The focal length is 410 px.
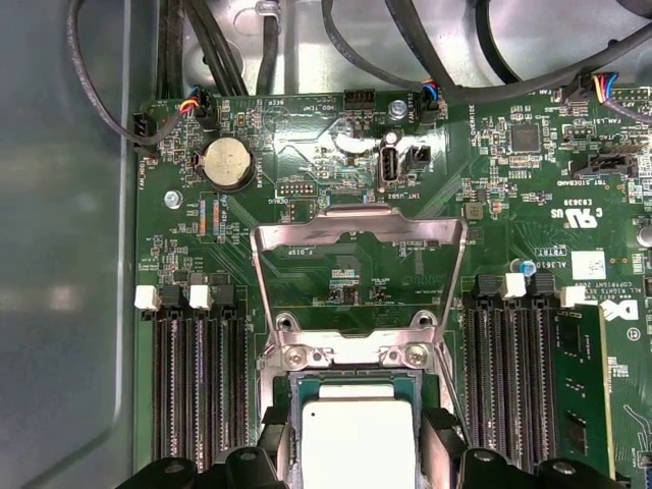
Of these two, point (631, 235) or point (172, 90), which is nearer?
point (631, 235)

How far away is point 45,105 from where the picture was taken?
0.401 ft

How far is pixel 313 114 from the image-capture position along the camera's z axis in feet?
0.555

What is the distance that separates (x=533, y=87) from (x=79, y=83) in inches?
6.67

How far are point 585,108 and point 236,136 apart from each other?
0.477ft

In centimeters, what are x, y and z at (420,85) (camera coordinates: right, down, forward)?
(3.5, -6.0, 14.5)

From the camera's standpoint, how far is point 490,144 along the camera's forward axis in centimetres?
16.5

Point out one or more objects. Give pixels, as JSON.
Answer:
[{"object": "cpu cover", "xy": [358, 219]}]

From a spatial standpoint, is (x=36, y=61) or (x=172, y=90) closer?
(x=36, y=61)

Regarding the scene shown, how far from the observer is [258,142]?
0.169 m

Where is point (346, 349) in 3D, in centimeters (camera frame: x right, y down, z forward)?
(0.9, 3.8, 15.6)

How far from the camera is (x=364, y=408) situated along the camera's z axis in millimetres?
152

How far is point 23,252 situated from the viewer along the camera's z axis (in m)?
0.112

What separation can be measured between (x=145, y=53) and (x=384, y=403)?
18.1cm

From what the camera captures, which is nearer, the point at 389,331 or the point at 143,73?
the point at 389,331

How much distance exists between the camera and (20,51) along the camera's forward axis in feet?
0.372

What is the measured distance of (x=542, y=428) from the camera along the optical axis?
0.501 ft

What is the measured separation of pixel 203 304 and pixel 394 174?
0.086 metres
